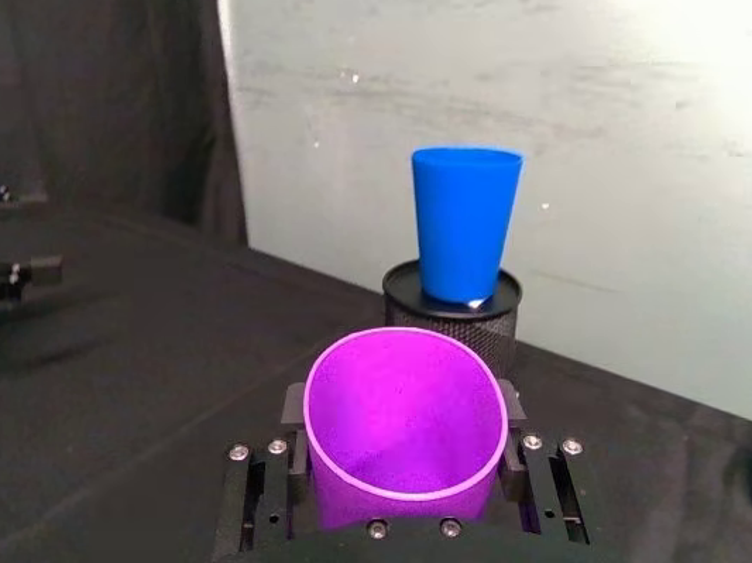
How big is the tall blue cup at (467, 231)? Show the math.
True size: about 9.6 cm
Edges: (467, 148), (467, 302)
Size in pixels = 302 - 148 = 154 px
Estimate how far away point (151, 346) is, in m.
0.450
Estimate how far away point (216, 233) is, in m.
1.092
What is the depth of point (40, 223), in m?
0.749
